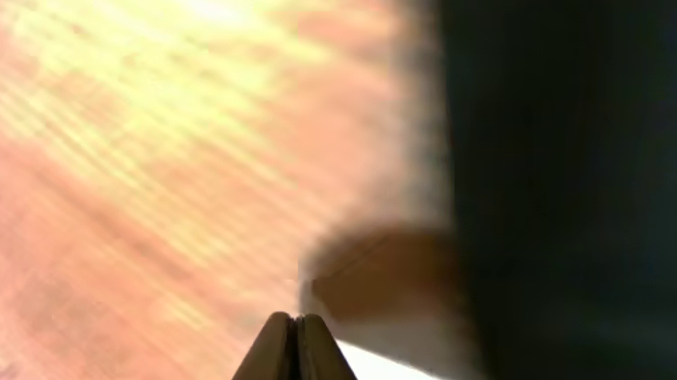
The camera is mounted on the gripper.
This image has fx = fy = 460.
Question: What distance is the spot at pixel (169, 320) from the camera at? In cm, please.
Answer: 12.4

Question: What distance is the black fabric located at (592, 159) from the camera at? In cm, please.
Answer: 7.6

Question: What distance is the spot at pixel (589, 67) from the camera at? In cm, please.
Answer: 7.3

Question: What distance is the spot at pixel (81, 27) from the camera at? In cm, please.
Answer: 11.1

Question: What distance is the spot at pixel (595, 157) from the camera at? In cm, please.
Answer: 7.6

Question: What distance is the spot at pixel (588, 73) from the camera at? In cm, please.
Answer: 7.3

